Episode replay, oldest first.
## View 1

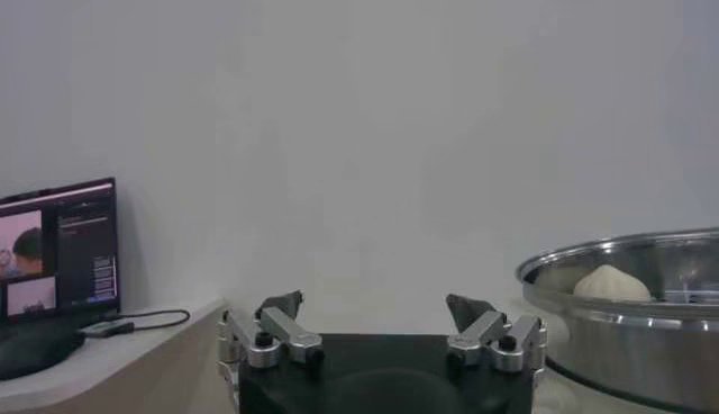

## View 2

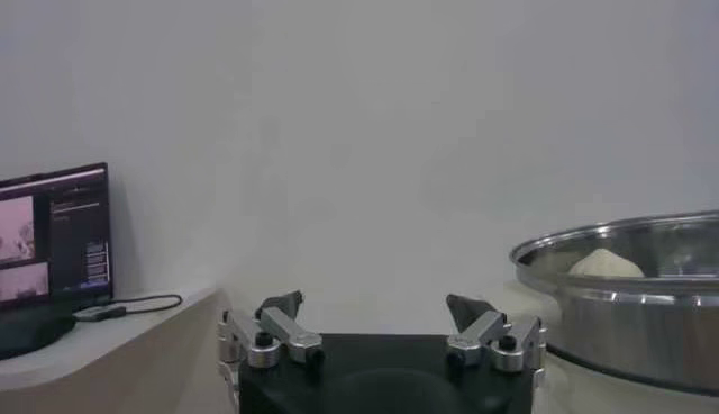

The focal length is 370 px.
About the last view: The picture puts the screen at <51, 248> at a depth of twenty-seven inches.
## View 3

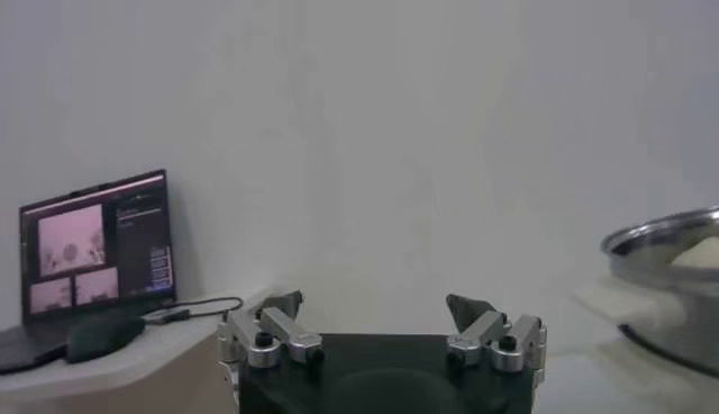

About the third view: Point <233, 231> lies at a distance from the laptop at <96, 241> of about eleven inches.
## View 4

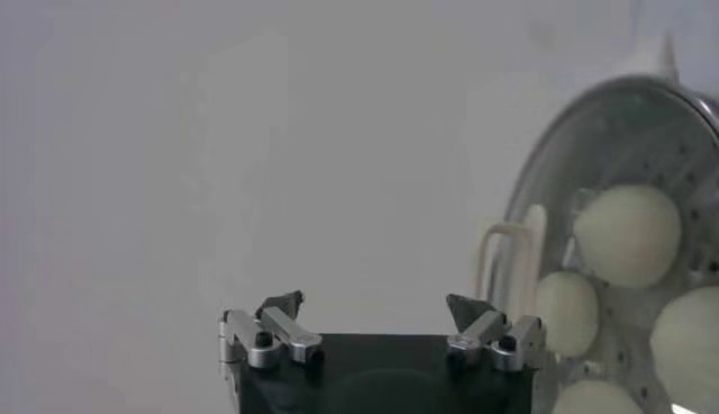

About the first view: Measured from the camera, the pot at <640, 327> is ten inches away.
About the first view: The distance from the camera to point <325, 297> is twenty-seven inches.
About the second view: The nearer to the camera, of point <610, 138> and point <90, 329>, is point <90, 329>.
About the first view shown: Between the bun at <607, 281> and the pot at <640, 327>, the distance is eight inches.
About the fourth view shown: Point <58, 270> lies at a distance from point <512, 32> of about thirty-three inches.
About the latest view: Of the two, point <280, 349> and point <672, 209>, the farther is point <672, 209>.
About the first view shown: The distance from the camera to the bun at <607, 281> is seventeen inches.
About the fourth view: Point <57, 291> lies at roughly twenty-four inches from the camera.
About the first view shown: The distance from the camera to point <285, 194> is twenty-seven inches.
